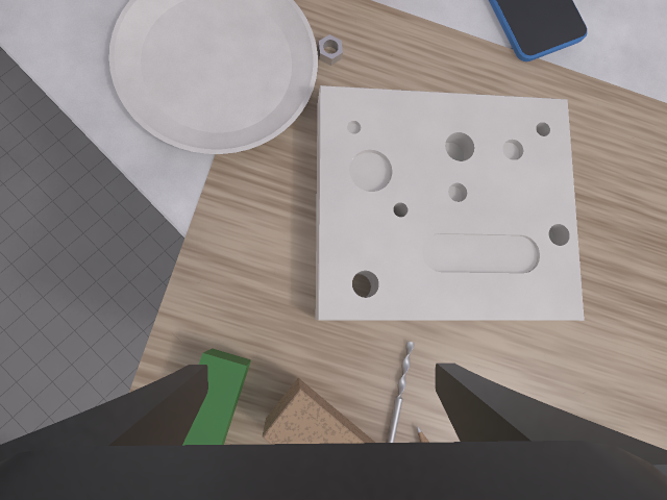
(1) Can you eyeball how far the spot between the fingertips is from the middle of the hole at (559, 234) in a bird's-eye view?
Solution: 21cm
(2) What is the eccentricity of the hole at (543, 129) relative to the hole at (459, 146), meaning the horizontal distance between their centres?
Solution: 7cm
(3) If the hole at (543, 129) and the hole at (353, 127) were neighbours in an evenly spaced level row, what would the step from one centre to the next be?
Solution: 15cm
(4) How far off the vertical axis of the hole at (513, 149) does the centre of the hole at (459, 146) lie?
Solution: 4cm
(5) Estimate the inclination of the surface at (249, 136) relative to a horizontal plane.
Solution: 27 deg
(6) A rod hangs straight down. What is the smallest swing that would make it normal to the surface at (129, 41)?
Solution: 25 deg
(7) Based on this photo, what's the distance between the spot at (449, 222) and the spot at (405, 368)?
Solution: 12cm
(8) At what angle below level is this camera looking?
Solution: 80 deg
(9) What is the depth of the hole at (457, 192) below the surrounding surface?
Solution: 1cm
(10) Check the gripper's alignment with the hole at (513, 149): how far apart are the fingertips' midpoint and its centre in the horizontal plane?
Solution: 22cm
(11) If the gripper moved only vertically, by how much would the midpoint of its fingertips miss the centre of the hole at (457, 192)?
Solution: 16cm
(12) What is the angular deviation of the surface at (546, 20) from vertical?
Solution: 90 deg
